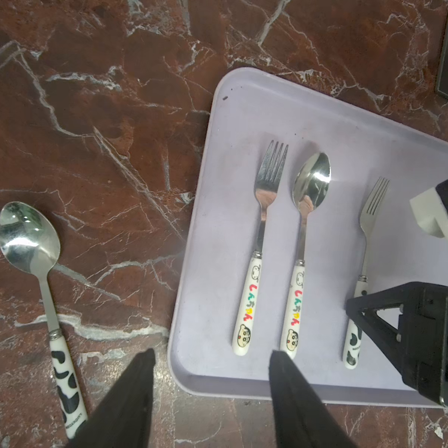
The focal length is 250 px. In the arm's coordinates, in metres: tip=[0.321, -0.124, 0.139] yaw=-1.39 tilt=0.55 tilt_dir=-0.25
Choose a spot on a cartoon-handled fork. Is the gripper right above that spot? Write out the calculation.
Cartoon-handled fork: at (267, 195)
Going straight down, the gripper lands at: (175, 292)
Offset right in the image ≈ 0.085 m
Offset up in the image ≈ 0.079 m
Image right, in the arm's axes = (cos(yaw), sin(yaw)) = (cos(-1.39), sin(-1.39)) = (0.180, -0.984)
Image up, in the arm's axes = (-sin(yaw), cos(yaw)) = (0.984, 0.180)
Move = offset right · image right + offset up · image up = 0.085 · (0.180, -0.984) + 0.079 · (0.984, 0.180) = (0.093, -0.069) m
Goal = tip + move = (0.321, -0.124) + (0.093, -0.069) = (0.414, -0.193) m
Distance to move = √(0.093² + (-0.069)²) = 0.116 m
Lined up (within 0.02 m)? 0.116 ≥ 0.02, so no
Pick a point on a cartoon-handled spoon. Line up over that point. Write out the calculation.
Cartoon-handled spoon: at (311, 182)
Going straight down, the gripper lands at: (175, 292)
Offset right in the image ≈ 0.122 m
Offset up in the image ≈ 0.090 m
Image right, in the arm's axes = (cos(yaw), sin(yaw)) = (cos(-1.39), sin(-1.39)) = (0.180, -0.984)
Image up, in the arm's axes = (-sin(yaw), cos(yaw)) = (0.984, 0.180)
Move = offset right · image right + offset up · image up = 0.122 · (0.180, -0.984) + 0.090 · (0.984, 0.180) = (0.111, -0.104) m
Goal = tip + move = (0.321, -0.124) + (0.111, -0.104) = (0.432, -0.228) m
Distance to move = √(0.111² + (-0.104)²) = 0.152 m
Already lined up (within 0.02 m)? 0.152 ≥ 0.02, so no
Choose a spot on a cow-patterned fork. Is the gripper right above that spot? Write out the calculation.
Cow-patterned fork: at (373, 202)
Going straight down, the gripper lands at: (175, 292)
Offset right in the image ≈ 0.207 m
Offset up in the image ≈ 0.075 m
Image right, in the arm's axes = (cos(yaw), sin(yaw)) = (cos(-1.39), sin(-1.39)) = (0.180, -0.984)
Image up, in the arm's axes = (-sin(yaw), cos(yaw)) = (0.984, 0.180)
Move = offset right · image right + offset up · image up = 0.207 · (0.180, -0.984) + 0.075 · (0.984, 0.180) = (0.111, -0.190) m
Goal = tip + move = (0.321, -0.124) + (0.111, -0.190) = (0.432, -0.314) m
Distance to move = √(0.111² + (-0.190)²) = 0.220 m
Lined up (within 0.02 m)? 0.220 ≥ 0.02, so no
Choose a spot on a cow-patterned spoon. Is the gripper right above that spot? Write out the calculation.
Cow-patterned spoon: at (28, 236)
Going straight down, the gripper lands at: (175, 292)
Offset right in the image ≈ -0.104 m
Offset up in the image ≈ 0.044 m
Image right, in the arm's axes = (cos(yaw), sin(yaw)) = (cos(-1.39), sin(-1.39)) = (0.180, -0.984)
Image up, in the arm's axes = (-sin(yaw), cos(yaw)) = (0.984, 0.180)
Move = offset right · image right + offset up · image up = -0.104 · (0.180, -0.984) + 0.044 · (0.984, 0.180) = (0.025, 0.110) m
Goal = tip + move = (0.321, -0.124) + (0.025, 0.110) = (0.346, -0.014) m
Distance to move = √(0.025² + 0.110²) = 0.113 m
Lined up (within 0.02 m)? 0.113 ≥ 0.02, so no
